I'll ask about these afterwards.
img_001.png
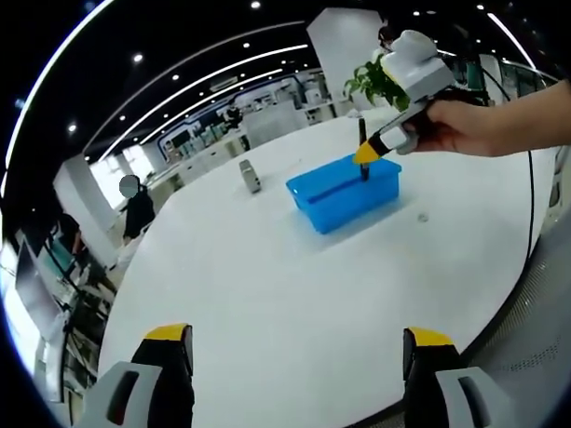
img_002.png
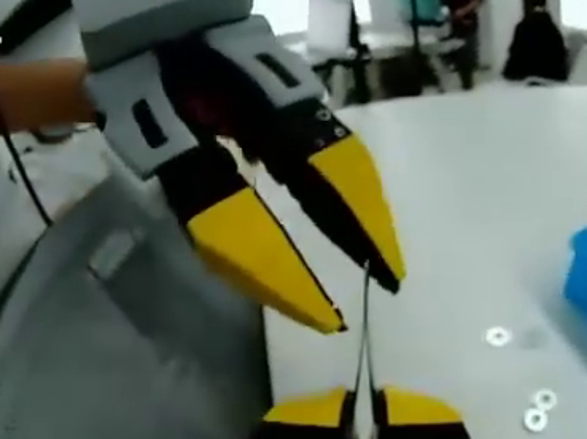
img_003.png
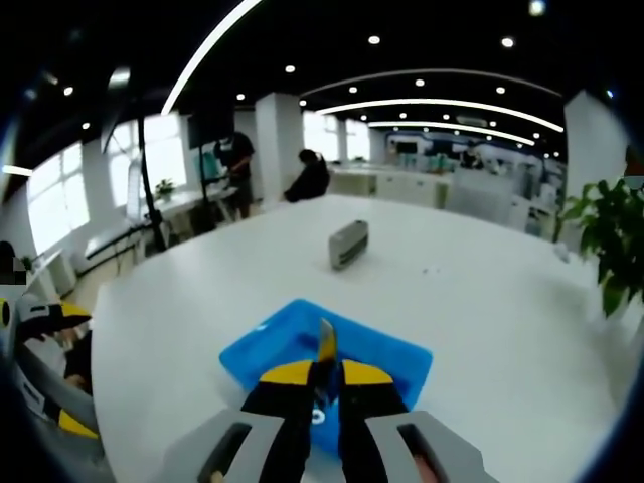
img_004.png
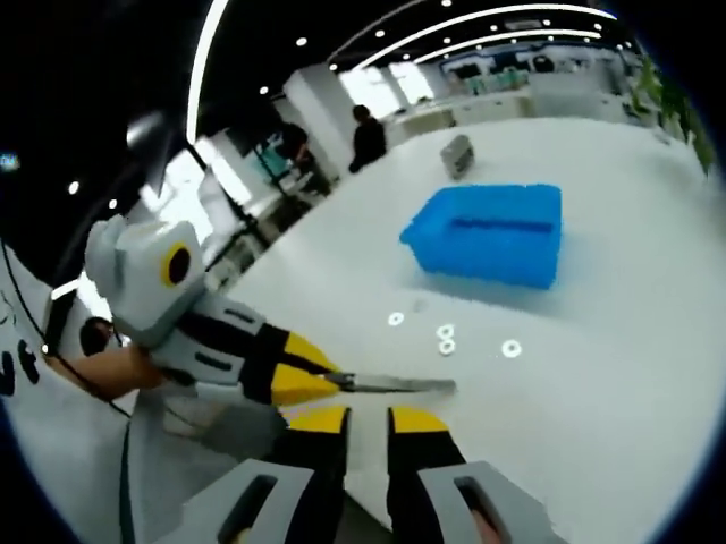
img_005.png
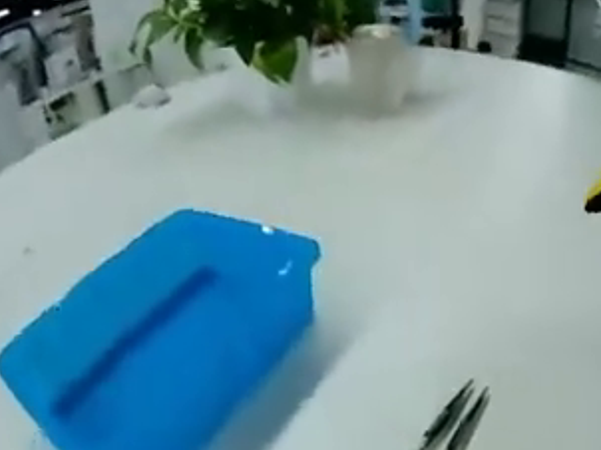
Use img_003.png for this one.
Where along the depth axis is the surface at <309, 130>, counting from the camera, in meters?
4.544
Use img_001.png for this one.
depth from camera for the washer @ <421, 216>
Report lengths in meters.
0.237
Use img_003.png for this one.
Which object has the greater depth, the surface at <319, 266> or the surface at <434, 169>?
surface at <434, 169>
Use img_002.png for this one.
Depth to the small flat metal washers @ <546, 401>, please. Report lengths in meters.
0.141
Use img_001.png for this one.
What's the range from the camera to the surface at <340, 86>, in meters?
2.733
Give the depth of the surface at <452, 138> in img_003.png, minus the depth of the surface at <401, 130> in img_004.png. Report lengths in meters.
1.189
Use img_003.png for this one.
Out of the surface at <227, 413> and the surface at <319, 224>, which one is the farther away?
surface at <319, 224>
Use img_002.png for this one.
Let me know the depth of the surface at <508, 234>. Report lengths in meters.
0.274
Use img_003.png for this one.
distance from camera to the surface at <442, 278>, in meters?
0.367
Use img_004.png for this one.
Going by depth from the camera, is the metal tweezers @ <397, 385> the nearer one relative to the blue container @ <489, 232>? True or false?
true
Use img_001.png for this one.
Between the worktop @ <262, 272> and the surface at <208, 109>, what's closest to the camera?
worktop @ <262, 272>
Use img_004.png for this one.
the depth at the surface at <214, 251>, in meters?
0.770
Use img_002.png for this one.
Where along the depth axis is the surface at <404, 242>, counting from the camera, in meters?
0.304
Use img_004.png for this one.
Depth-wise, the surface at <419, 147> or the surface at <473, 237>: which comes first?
surface at <473, 237>
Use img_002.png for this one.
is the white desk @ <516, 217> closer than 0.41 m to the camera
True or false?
true
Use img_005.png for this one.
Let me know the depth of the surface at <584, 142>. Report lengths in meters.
0.556
